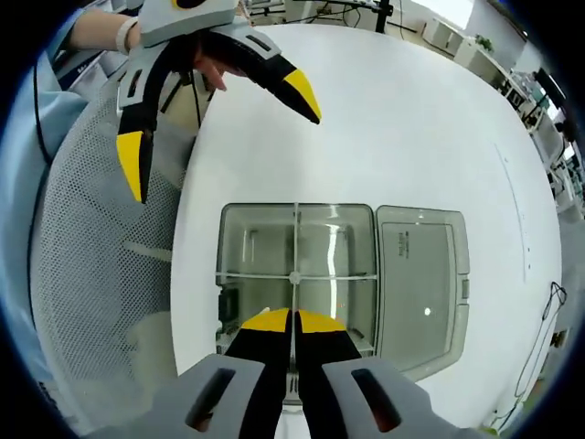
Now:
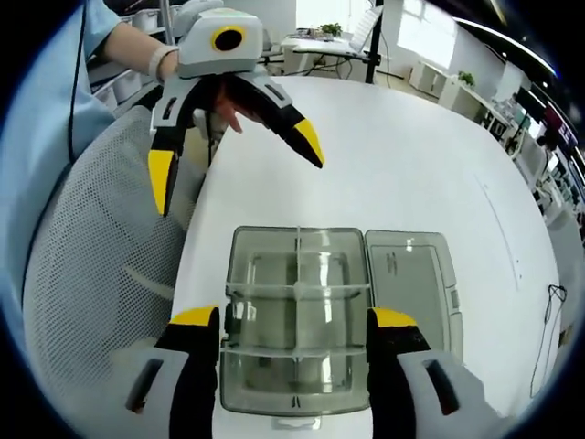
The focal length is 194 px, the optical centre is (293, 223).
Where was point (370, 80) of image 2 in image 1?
[381, 30]
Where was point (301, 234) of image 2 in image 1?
[299, 208]
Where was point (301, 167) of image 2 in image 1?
[301, 127]
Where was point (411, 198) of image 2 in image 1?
[428, 164]
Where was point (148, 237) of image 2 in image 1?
[139, 217]
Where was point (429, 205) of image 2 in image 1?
[447, 173]
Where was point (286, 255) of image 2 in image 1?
[285, 227]
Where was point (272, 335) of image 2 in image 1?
hidden
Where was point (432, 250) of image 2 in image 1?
[449, 230]
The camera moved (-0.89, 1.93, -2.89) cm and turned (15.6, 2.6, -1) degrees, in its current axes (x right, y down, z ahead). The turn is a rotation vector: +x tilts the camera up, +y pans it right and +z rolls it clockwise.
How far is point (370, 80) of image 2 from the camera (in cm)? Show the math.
In image 1: (381, 30)
Lens distortion: too large to triangulate
Estimated depth ≈ 65.6 cm
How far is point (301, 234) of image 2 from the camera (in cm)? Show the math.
In image 1: (299, 208)
Lens distortion: small
Corrected for the turn = (299, 208) rotated by (-15.6, -2.6, 1) degrees = (290, 261)
Disparity in y = 261 - 234 = 27 px
Pixels from centre = 261 - 223 = 38 px
Depth = (focal length × move down - pixels from centre × move ahead) / disparity = (194 × 1.93 - 38 × (-2.89)) / 27 = (374.42 - (-109.82)) / 27 = 484.24 / 27 = 17.9 cm
